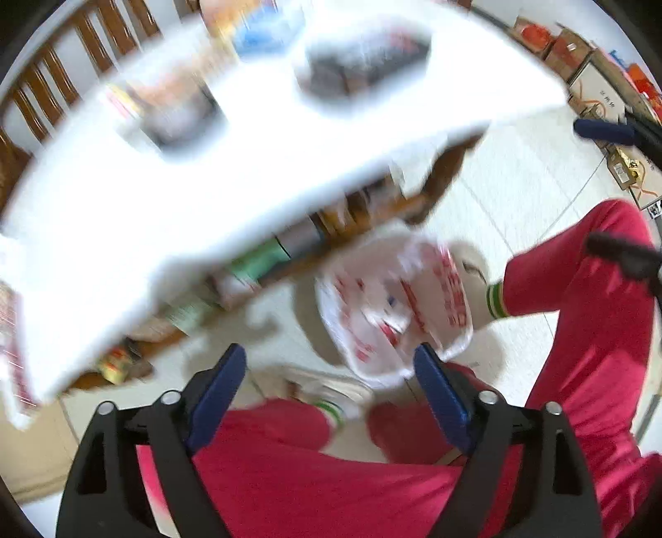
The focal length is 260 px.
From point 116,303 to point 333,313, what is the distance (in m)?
0.31

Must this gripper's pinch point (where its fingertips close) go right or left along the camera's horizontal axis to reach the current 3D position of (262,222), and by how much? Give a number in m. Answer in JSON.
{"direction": "left", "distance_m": 0.035}

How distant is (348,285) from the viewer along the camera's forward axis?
20.23 inches

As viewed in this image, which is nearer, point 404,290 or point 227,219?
point 227,219

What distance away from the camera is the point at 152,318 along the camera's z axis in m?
0.37

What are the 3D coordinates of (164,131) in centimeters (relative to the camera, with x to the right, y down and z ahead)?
(-10.9, -9.8, 12.2)

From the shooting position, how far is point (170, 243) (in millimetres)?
129

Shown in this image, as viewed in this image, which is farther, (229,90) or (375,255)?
(375,255)

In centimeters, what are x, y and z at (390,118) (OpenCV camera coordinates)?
(3.9, -10.1, 13.4)

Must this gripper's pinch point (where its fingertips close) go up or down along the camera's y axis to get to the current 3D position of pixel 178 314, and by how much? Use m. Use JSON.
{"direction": "down", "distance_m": 0.030}

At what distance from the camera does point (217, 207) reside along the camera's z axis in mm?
130

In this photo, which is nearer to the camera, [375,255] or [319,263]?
[375,255]

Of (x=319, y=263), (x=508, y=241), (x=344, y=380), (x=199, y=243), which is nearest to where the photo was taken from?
(x=199, y=243)

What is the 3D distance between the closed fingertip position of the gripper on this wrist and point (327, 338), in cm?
50.0

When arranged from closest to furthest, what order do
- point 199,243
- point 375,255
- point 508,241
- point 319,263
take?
point 199,243
point 375,255
point 319,263
point 508,241

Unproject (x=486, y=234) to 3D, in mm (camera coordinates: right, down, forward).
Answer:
(469, -132, 644)

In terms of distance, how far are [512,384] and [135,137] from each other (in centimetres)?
93.5

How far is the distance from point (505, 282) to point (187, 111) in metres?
0.54

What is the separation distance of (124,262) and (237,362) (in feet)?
0.36

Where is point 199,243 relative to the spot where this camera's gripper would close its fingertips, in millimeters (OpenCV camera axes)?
(-72, -54, -2)

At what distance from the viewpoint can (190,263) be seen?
128mm

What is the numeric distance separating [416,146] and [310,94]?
3.13 inches

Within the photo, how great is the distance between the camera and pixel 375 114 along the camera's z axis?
13.5 cm

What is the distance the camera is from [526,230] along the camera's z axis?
0.64m

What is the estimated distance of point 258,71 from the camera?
0.15 metres

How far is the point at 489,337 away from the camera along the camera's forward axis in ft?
1.95

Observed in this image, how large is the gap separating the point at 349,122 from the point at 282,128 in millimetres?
41
